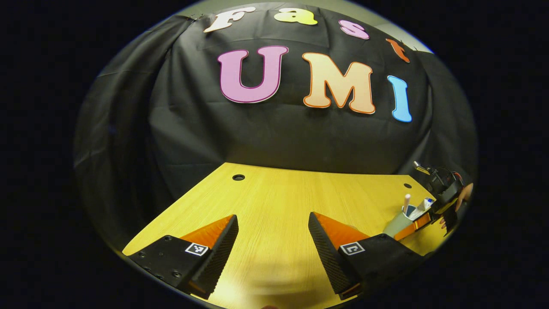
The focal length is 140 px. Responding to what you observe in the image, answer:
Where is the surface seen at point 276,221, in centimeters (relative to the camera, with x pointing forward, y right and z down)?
(31.8, 0.5, 18.6)

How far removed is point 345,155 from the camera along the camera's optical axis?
59.8 cm

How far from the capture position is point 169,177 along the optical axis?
1.969ft

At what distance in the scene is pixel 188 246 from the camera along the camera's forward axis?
2.42 inches

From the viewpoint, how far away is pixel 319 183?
1.720 ft

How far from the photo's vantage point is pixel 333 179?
562 millimetres

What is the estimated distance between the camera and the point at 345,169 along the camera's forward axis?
2.069 feet

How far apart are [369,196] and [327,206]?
0.19 meters

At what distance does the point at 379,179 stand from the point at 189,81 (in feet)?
3.54

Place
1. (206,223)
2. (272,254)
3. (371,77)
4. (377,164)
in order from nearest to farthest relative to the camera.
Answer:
(272,254), (206,223), (371,77), (377,164)

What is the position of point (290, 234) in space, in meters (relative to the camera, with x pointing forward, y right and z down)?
(0.274, 0.036, 0.203)

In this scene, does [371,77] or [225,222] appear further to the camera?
[371,77]

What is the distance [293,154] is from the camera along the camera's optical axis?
0.62 metres

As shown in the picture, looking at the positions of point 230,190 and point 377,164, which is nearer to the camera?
point 230,190

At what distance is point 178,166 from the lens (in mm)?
584

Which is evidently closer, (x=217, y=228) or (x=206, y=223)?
(x=217, y=228)

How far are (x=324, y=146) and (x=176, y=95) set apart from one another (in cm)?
77.2

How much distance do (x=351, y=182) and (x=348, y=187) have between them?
6.0cm

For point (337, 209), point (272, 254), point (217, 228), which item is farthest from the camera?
point (337, 209)

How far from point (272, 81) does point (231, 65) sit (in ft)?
0.67

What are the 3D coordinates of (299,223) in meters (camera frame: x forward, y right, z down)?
(0.311, 0.062, 0.191)

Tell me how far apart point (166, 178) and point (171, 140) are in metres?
0.27

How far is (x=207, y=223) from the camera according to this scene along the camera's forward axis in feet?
0.92
